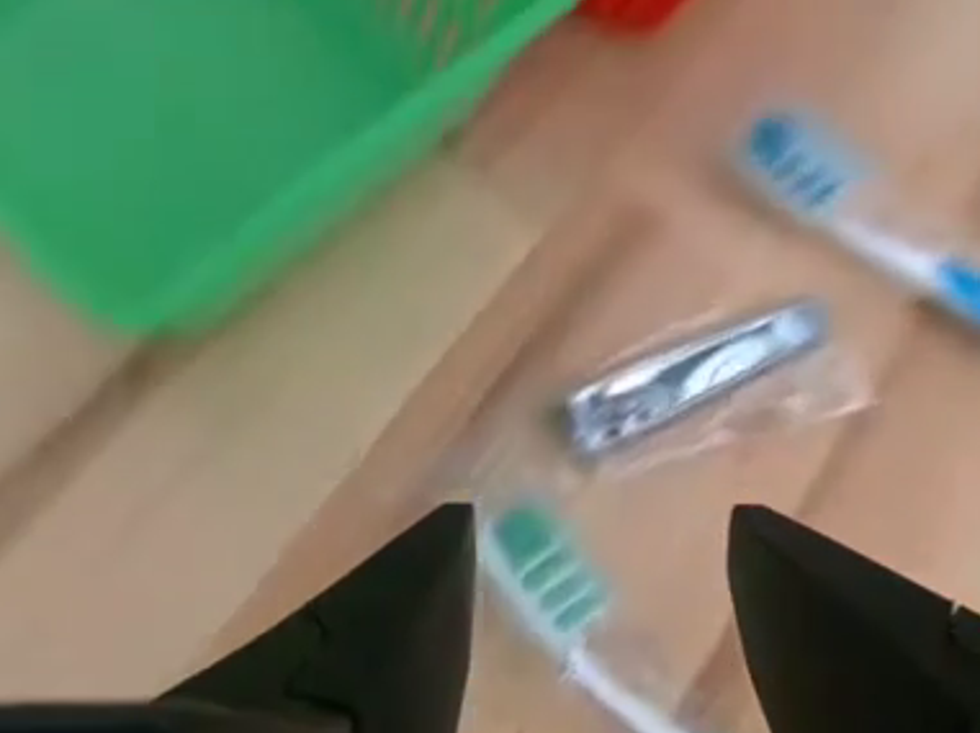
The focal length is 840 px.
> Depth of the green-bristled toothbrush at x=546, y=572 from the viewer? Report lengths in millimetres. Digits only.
190
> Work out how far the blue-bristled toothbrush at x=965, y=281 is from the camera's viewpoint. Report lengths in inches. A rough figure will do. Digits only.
9
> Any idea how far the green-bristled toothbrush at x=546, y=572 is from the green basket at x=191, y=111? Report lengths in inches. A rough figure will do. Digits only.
5
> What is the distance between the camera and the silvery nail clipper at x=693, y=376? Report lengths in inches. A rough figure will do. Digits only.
8
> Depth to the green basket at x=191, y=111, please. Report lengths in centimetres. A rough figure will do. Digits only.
19
